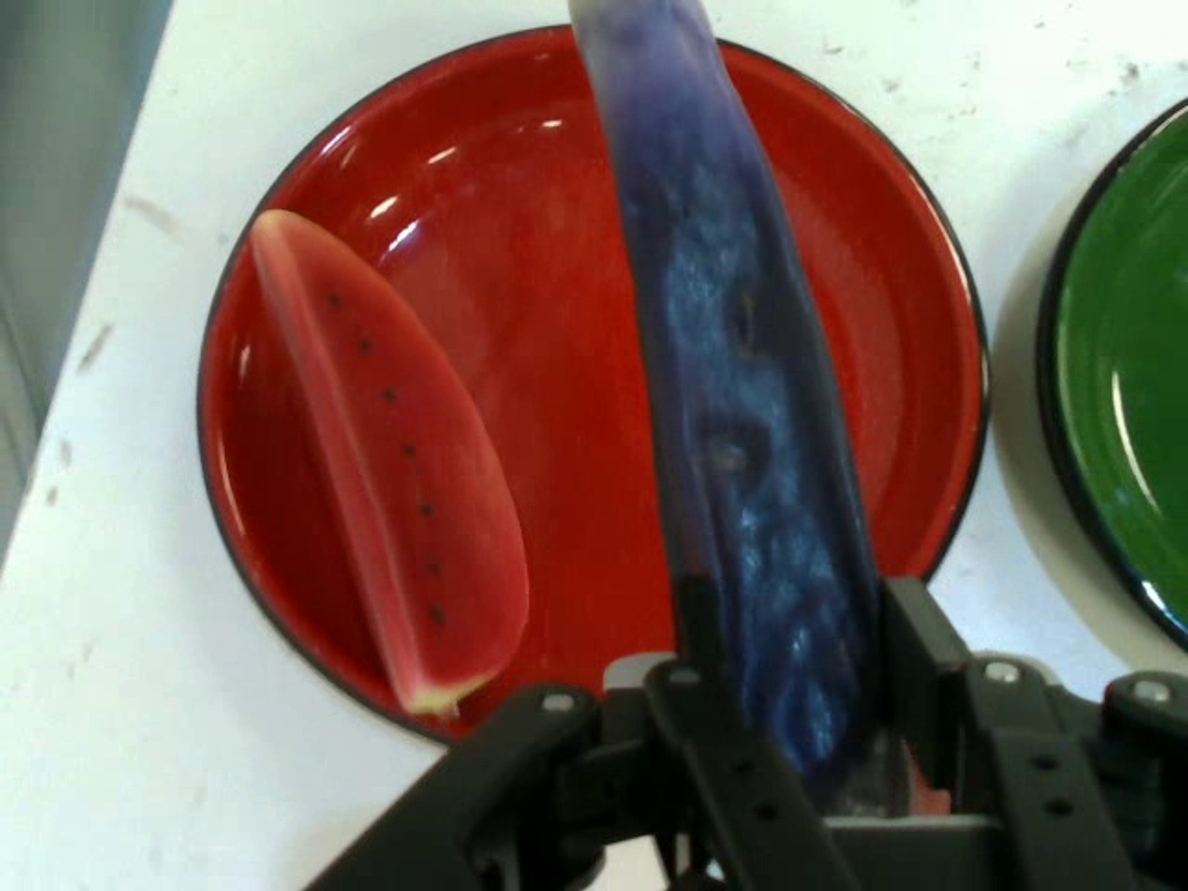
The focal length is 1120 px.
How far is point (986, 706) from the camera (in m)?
0.127
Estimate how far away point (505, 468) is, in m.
0.374
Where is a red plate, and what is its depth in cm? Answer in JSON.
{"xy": [557, 281], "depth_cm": 39.2}
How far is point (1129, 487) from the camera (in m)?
0.348
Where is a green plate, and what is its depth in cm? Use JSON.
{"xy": [1135, 355], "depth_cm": 36.4}
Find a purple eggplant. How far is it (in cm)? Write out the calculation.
Position in the image: (743, 409)
Edges: (652, 410), (833, 379)
Apparent size = √((833 - 652)² + (410 - 379)²) = 184 px
Actual size ≈ 3.0 cm
Distance from the camera = focal length · actual size / apparent size = 1120 · 3.0 / 184 = 18.3 cm
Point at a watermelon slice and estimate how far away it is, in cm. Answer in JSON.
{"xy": [390, 485], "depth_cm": 30.2}
